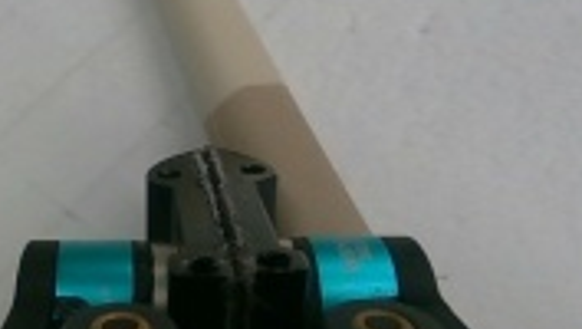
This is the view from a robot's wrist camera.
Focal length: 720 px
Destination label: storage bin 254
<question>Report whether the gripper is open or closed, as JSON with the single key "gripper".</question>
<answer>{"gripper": "closed"}</answer>
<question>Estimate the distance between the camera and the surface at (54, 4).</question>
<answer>136 millimetres.</answer>
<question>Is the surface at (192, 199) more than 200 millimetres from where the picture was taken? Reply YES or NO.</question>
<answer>NO.</answer>
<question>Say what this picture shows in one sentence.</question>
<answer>A black and teal robot gripper is seen in front of a long beige rod-like object against a pale surface.</answer>
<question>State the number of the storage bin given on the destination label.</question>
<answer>Bin 254</answer>
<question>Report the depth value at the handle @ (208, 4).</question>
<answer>136 millimetres.</answer>
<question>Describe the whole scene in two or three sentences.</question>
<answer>A gripper with black parts and shiny teal sections fills the bottom of the view. Behind it, a smooth beige rod-like object, darker toward its lower part, runs diagonally up to the top edge. The background is a plain, whitish surface, and the image is slightly blurry.</answer>
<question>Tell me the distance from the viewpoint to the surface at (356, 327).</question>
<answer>68 millimetres.</answer>
